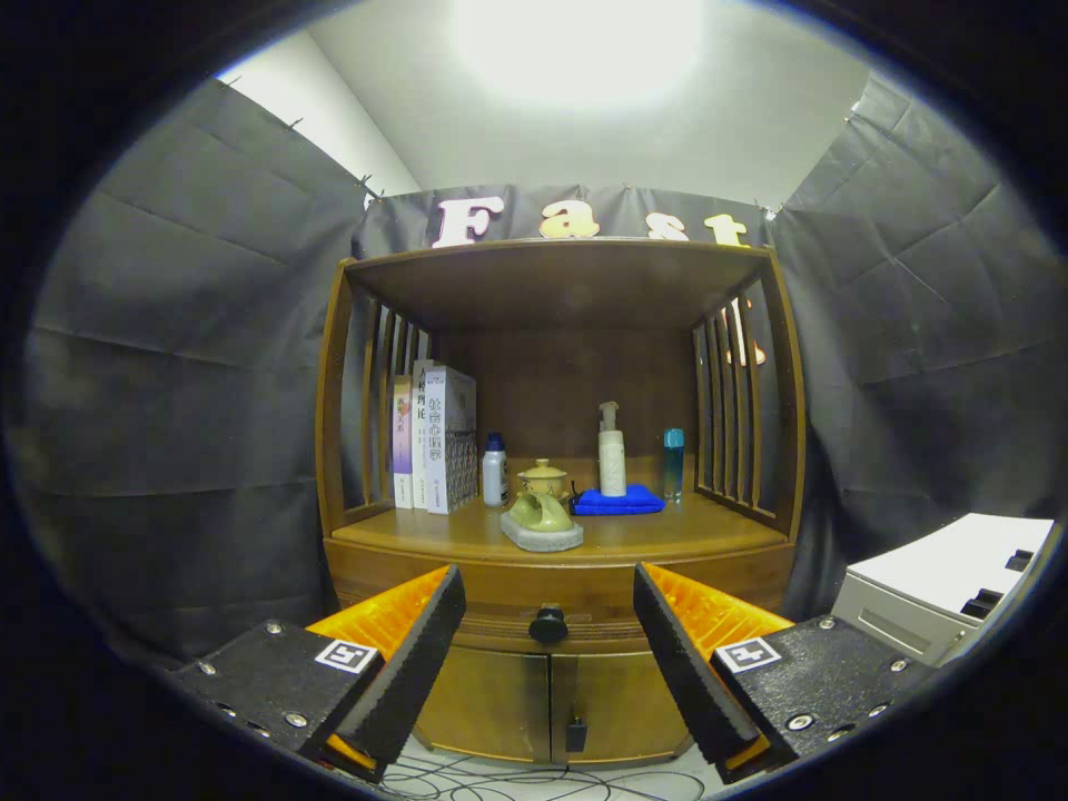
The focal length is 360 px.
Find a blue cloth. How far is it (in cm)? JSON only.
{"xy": [640, 502], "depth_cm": 51.8}
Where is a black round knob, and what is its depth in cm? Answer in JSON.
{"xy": [545, 630], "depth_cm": 29.4}
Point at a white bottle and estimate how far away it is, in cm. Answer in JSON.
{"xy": [610, 437], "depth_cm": 60.8}
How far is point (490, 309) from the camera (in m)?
0.58
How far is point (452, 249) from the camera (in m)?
0.38
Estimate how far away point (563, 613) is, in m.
0.32
